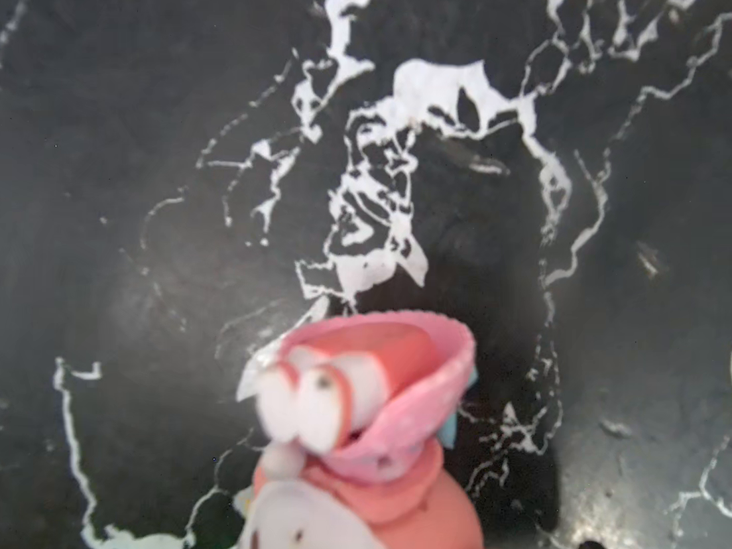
(1) Who's closer to the camera, the spot at (502, 330) or the spot at (363, 467)?
Solution: spot at (363, 467)
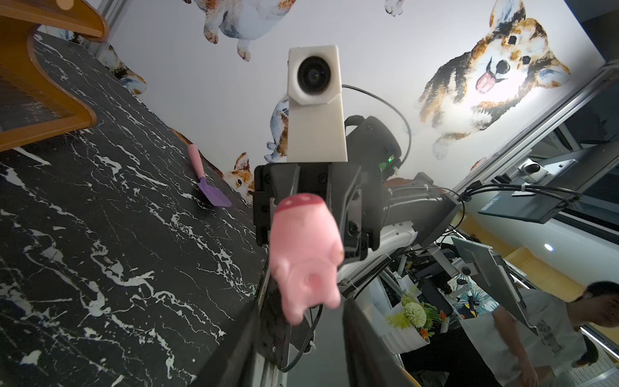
(2) Who's closer to the camera, the spot at (389, 319) or the spot at (211, 16)?
Solution: spot at (211, 16)
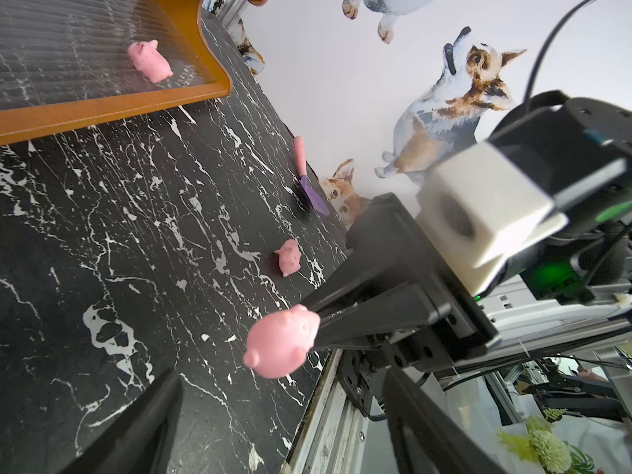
(3) Who's closer to the camera, the spot at (373, 188) or the spot at (151, 345)?
Solution: spot at (151, 345)
